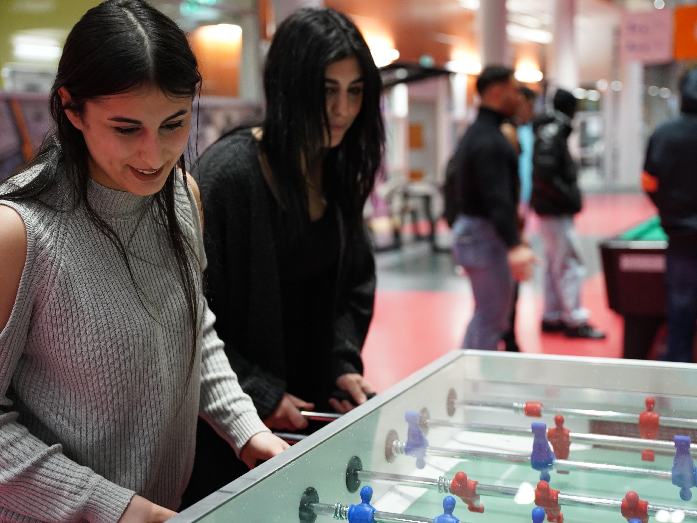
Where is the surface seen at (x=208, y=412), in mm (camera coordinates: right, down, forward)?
(-271, 293, 1376)

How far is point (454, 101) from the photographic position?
15701 mm

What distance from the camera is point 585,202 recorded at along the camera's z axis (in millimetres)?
16121

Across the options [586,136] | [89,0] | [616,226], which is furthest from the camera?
[586,136]

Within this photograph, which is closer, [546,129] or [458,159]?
[458,159]

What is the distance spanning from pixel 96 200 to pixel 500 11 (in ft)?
25.3

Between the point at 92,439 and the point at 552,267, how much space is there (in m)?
4.44

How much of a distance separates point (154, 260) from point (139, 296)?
0.26 feet

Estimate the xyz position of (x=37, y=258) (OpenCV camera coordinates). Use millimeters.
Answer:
(-444, -4, 1014)

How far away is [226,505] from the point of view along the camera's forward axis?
0.94 meters

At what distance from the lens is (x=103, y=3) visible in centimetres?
104

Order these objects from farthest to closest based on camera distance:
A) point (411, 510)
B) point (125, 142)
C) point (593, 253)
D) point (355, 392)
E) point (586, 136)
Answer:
point (586, 136)
point (593, 253)
point (355, 392)
point (411, 510)
point (125, 142)

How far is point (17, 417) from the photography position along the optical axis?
1.04 meters

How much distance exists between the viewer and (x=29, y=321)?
3.35ft

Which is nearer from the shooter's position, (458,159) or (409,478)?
(409,478)

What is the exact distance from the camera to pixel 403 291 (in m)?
7.03

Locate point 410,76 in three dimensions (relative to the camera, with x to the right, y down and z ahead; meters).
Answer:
(0.99, -2.94, 11.30)

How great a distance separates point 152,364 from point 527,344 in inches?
166

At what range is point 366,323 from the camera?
1.95 meters

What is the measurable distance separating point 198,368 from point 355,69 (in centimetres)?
81

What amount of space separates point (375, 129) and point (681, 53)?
8.96m

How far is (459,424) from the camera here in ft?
4.88

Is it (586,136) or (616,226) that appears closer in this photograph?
(616,226)
